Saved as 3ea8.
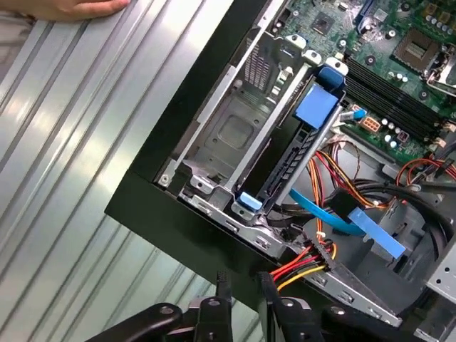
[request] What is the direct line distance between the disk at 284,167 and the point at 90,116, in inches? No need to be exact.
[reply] About 11 inches.
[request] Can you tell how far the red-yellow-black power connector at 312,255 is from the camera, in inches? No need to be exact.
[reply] About 8 inches.
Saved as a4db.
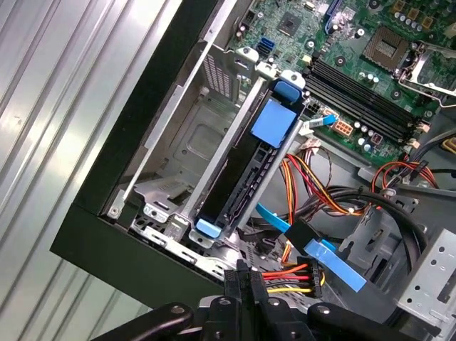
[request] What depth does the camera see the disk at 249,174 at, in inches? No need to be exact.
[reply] About 8 inches.
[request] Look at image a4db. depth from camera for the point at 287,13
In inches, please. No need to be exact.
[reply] About 13 inches.
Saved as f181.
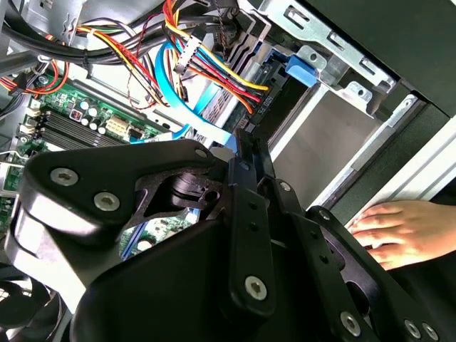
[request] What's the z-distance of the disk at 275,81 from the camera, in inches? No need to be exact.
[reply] About 6 inches.
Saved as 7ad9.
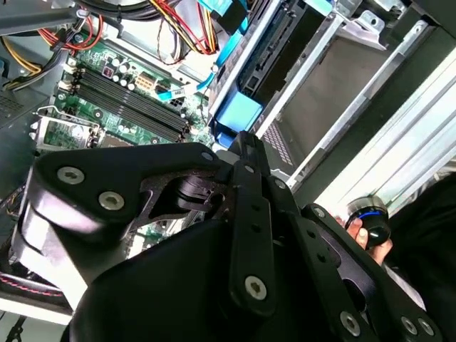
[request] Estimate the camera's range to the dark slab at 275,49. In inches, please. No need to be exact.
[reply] About 7 inches.
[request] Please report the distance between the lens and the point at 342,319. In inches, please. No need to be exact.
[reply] About 3 inches.
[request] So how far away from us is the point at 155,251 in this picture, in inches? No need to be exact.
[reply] About 3 inches.
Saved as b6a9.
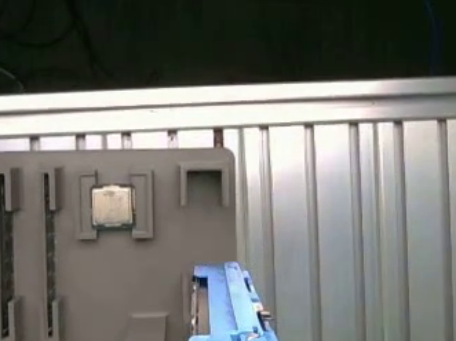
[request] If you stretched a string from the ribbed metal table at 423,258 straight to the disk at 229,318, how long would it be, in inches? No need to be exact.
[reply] About 14 inches.
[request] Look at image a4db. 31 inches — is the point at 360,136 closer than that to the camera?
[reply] Yes.
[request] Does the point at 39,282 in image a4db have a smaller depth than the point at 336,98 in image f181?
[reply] No.
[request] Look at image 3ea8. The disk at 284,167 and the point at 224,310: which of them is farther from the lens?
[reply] The disk at 284,167.
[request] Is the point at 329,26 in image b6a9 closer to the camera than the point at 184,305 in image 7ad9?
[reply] No.
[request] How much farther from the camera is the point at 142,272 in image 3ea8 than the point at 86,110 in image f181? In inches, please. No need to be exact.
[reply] 3 inches.
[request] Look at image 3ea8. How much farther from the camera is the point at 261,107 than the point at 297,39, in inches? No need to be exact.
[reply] About 6 inches.
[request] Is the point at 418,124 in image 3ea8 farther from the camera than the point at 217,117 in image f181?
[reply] Yes.
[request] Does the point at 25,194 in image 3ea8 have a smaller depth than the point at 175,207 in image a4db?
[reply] No.
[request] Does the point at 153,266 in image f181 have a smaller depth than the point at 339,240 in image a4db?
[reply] Yes.
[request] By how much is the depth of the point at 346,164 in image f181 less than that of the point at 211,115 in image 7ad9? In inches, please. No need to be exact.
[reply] 2 inches.
